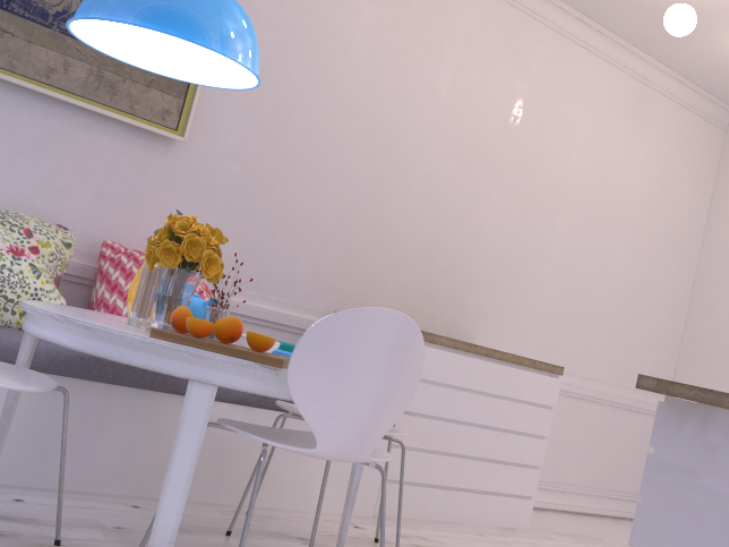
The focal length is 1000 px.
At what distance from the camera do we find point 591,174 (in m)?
6.20

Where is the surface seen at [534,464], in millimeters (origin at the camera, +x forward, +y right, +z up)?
(5102, 869, -974)

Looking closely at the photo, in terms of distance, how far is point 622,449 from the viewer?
663 cm

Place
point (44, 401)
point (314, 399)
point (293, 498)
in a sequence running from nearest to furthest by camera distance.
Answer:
point (314, 399)
point (44, 401)
point (293, 498)

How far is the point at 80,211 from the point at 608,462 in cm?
390

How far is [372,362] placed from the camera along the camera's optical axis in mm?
2635

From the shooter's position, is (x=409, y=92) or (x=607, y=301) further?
(x=607, y=301)

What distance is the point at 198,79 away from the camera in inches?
127

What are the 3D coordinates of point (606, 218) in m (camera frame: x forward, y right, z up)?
(6.32, 1.54, 0.35)

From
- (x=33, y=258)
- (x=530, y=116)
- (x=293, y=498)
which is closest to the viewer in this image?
(x=33, y=258)

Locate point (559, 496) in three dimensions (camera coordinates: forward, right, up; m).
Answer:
(6.28, 1.23, -1.40)

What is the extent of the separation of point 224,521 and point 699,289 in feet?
14.4

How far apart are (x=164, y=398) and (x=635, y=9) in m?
3.53

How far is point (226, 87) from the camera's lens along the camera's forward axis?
10.5 ft

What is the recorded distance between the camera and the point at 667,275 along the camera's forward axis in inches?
266

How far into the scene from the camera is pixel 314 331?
2573mm

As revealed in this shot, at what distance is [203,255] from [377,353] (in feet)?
1.81

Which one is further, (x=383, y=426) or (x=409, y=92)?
(x=409, y=92)

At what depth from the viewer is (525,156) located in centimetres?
583

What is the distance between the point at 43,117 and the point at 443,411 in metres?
2.17

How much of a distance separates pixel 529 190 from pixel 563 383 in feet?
4.07

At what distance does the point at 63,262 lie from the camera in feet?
13.0
